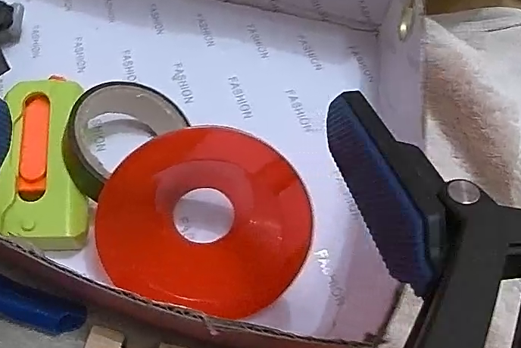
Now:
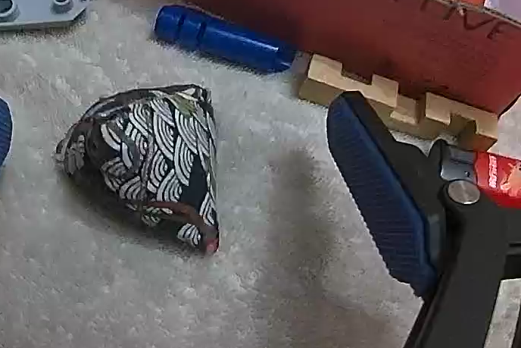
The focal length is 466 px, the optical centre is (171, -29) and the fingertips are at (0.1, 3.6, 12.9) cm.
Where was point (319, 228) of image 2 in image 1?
out of view
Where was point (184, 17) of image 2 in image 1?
out of view
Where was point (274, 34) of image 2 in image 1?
[63, 295]
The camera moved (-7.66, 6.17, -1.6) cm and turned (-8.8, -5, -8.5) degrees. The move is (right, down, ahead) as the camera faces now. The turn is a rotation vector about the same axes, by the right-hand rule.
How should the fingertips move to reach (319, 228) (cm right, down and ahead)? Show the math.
Match in image 1: out of view, so can't triangulate
Depth ≈ 11.6 cm
Right of the camera ≈ 4.3 cm
Down from the camera ≈ 7.5 cm
From the fingertips = (right, down, depth) − fingertips = (4.3, 7.5, 11.6) − (0.1, 3.6, 12.9) = (4.2, 3.9, -1.3) cm
Between the fingers? no
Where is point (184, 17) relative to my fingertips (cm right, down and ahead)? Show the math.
Match in image 1: out of view, so can't triangulate
Depth ≈ 16.1 cm
Right of the camera = (x − centre x) × depth / focal length = (184 − 171) × 16.1 / 466 = 0.4 cm
Down from the camera = (y − centre y) × depth / focal length = (17 − (-29)) × 16.1 / 466 = 1.6 cm
From the fingertips = (right, down, depth) − fingertips = (0.4, 1.6, 16.1) − (0.1, 3.6, 12.9) = (0.3, -2.0, 3.2) cm
Between the fingers? no
